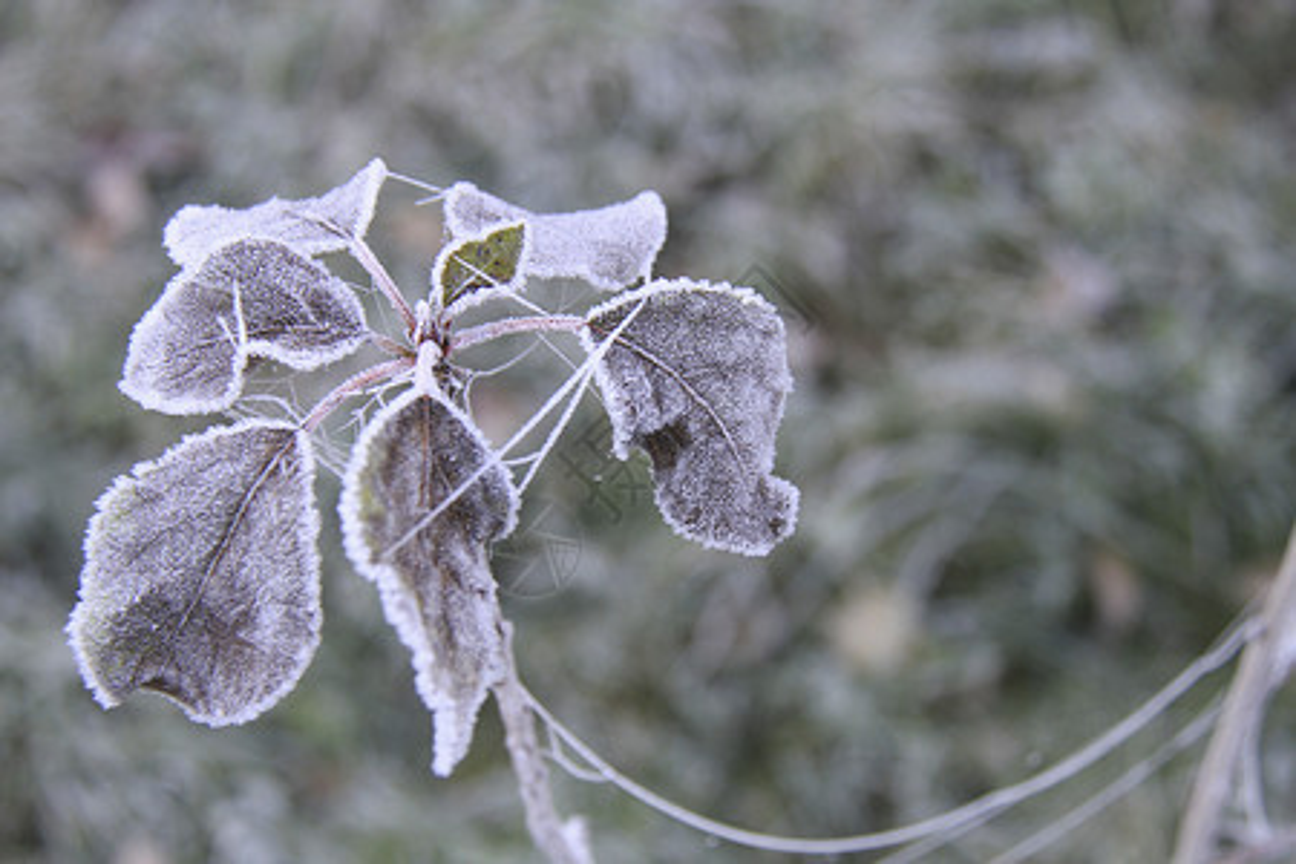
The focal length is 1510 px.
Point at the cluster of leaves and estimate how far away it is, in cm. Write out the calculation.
Location: (416, 459)
Opposite edges: (82, 574), (767, 303)
Span in pixels = √((767 - 82)² + (574 - 303)²) = 737 px
Physical span ≈ 10.2 cm
Depth = focal length · physical span / span in pixels = 1510 · 10.2 / 737 = 20.9 cm
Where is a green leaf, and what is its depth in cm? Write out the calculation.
Location: (482, 266)
Opposite edges: (436, 295), (528, 237)
Span in pixels = √((528 - 436)² + (295 - 237)²) = 109 px
Physical span ≈ 1.5 cm
Depth = focal length · physical span / span in pixels = 1510 · 1.5 / 109 = 20.8 cm
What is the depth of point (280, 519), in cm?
20.5
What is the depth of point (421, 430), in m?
0.198
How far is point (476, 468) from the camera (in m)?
0.200
